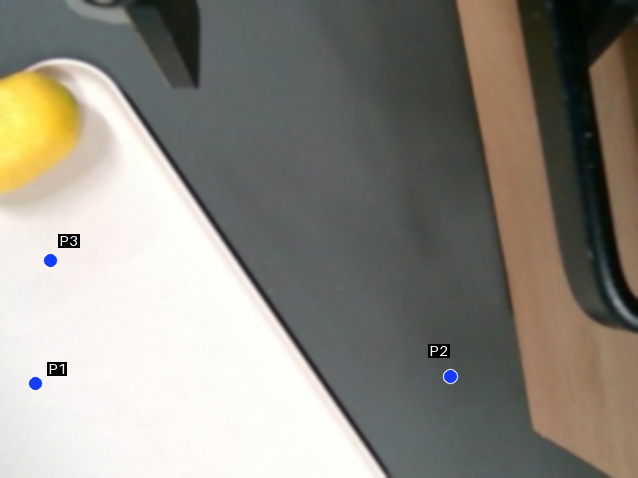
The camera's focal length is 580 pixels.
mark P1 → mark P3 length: 7.6 centimeters
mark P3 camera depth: 36.0 centimeters
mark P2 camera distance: 40.4 centimeters
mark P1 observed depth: 35.5 centimeters
